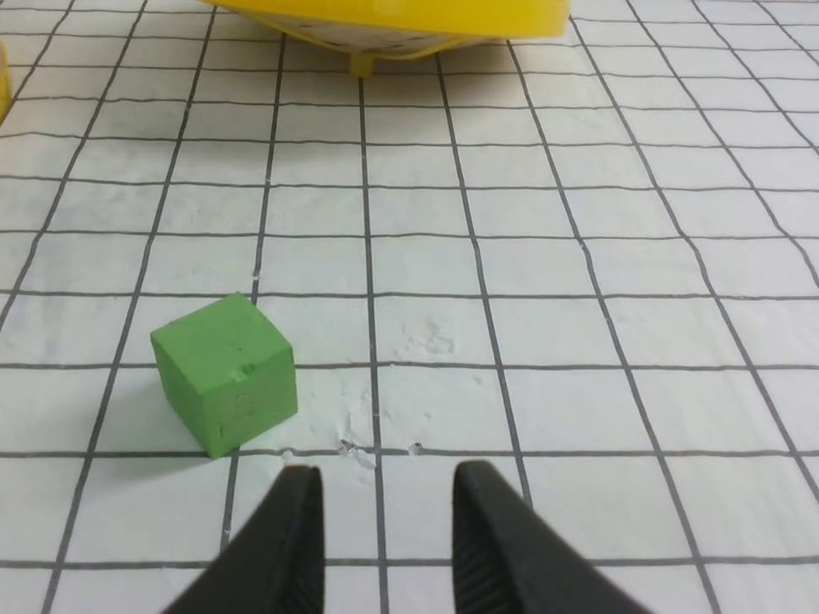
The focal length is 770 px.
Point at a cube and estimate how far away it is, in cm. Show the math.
Location: (223, 350)
Edges: (194, 312), (263, 432)
Apparent size = sqrt((263 - 194)^2 + (432 - 312)^2) = 138 px
Real size: about 4.8 cm
Distance from the camera = focal length * real size / apparent size = 770 * 4.8 / 138 = 26.8 cm
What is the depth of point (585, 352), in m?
0.307
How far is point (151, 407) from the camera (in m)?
0.282
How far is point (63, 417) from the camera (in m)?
0.278
